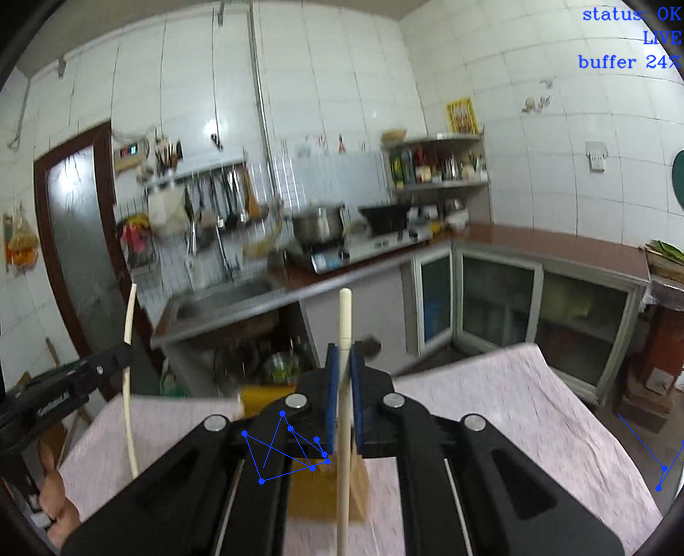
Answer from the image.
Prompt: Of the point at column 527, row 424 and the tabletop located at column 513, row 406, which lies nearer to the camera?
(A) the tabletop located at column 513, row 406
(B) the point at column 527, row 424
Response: B

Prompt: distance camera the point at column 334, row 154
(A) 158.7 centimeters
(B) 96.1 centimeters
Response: A

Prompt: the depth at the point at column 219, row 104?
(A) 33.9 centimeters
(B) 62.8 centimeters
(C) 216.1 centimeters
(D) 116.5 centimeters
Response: D

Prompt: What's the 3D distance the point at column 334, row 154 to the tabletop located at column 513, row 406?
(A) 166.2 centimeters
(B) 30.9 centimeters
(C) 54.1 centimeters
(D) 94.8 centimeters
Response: A

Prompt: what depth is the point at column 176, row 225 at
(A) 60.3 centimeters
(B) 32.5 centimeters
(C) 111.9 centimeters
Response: C

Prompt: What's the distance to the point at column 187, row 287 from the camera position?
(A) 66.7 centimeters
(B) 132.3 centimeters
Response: B

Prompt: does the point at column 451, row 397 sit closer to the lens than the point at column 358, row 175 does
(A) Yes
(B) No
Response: A

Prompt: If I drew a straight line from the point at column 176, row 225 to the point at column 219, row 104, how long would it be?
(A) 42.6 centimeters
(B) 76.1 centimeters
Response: B

